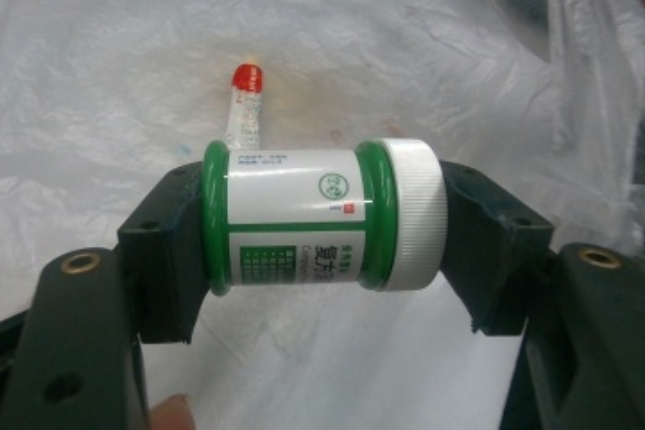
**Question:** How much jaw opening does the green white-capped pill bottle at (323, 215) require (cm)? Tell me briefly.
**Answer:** To grasp the green white-capped pill bottle at (323, 215), the gripper must open about 3 centimetres.

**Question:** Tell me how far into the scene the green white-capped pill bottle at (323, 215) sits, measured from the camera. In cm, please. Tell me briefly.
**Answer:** The distance between the lens and the green white-capped pill bottle at (323, 215) is 8 centimetres.

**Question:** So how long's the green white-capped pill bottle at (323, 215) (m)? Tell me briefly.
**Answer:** The longest side of the green white-capped pill bottle at (323, 215) is approximately 0.05 metres.

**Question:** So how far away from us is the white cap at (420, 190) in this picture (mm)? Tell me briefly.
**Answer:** The white cap at (420, 190) sits 82 millimetres from the camera.

